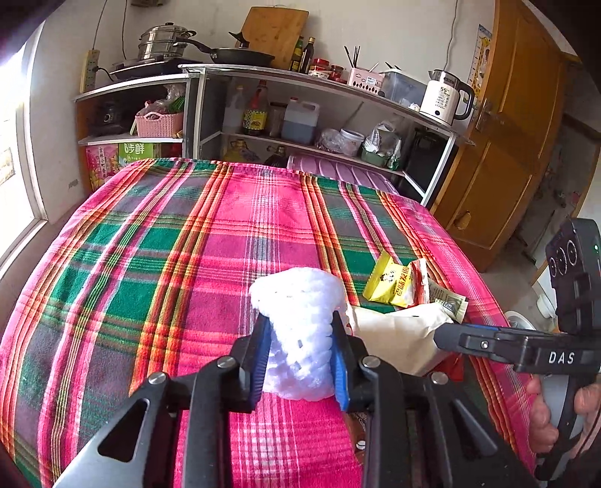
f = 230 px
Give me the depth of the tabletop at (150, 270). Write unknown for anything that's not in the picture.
17 centimetres.
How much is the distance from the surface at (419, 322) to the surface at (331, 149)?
106 centimetres.
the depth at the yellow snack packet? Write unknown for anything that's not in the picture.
20 centimetres.
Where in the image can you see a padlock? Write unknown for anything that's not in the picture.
unknown
